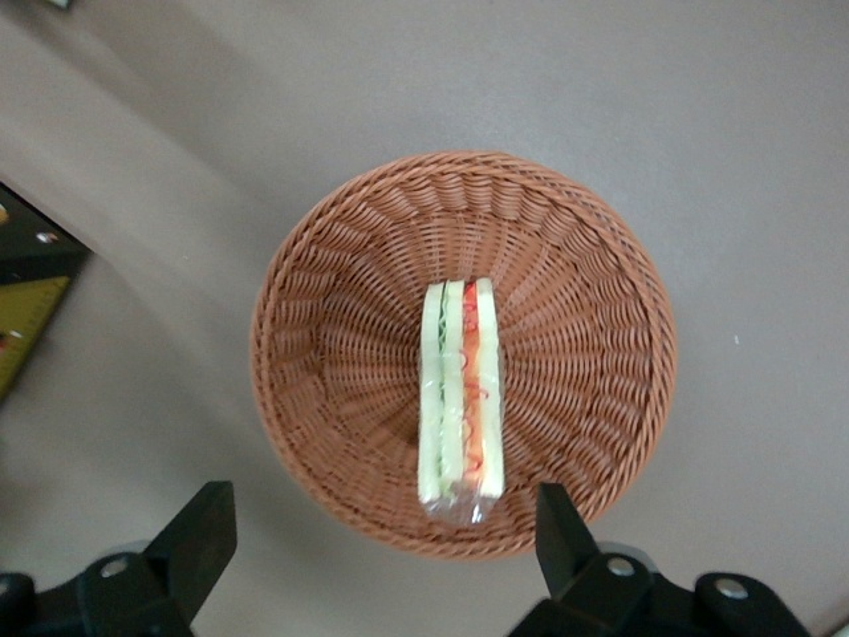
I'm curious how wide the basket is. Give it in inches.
11.5 in.

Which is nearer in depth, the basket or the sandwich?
The sandwich.

